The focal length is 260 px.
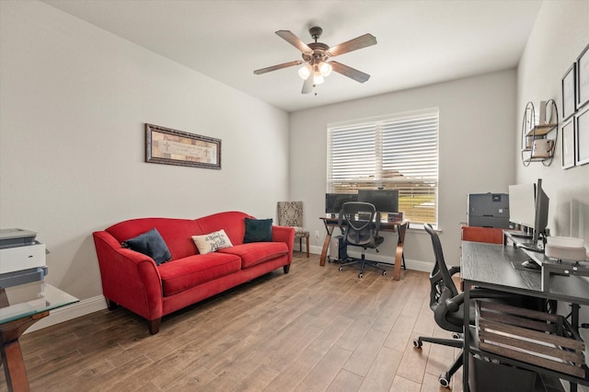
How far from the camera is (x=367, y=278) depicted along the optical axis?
3619 mm

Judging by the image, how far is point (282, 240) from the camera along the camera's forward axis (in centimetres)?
384

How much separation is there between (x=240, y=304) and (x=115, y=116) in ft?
7.84

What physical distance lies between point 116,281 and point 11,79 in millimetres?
1885

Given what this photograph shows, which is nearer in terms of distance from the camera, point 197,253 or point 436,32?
point 436,32

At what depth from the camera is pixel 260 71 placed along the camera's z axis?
2715mm

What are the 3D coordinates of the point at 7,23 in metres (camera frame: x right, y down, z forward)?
(-2.32, -1.40, 2.13)

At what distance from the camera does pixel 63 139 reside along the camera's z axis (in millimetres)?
2434

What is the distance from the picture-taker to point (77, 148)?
99.3 inches

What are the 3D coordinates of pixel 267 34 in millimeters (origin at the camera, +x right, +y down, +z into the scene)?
(-279, -1658, 2707)

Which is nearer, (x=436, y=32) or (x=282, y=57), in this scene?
(x=436, y=32)

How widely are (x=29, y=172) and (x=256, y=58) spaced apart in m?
2.50

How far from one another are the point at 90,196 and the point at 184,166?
109 centimetres

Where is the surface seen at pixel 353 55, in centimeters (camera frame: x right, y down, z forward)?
(70, -166, 311)

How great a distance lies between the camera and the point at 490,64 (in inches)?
130

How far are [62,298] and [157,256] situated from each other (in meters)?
1.38

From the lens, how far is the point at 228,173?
4.09 meters

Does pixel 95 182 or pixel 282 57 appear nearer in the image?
pixel 95 182

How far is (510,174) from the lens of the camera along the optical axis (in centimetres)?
345

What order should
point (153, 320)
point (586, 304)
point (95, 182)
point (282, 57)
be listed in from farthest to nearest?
point (282, 57) → point (95, 182) → point (153, 320) → point (586, 304)

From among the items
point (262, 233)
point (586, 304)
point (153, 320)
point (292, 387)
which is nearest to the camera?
point (586, 304)

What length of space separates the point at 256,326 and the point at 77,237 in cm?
190

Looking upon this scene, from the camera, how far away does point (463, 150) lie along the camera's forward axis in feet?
12.2
